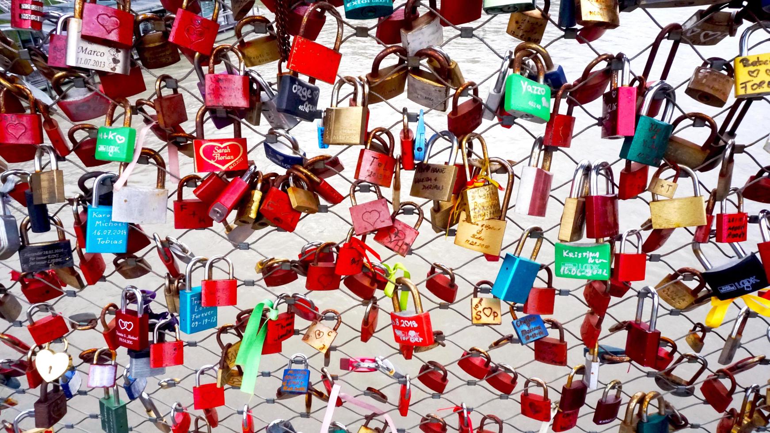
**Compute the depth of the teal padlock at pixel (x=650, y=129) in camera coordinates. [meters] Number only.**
0.663

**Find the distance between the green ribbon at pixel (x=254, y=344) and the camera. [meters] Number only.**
0.765

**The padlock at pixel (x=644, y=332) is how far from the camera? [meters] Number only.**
0.742

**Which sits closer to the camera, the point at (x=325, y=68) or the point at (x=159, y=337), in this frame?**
point at (x=325, y=68)

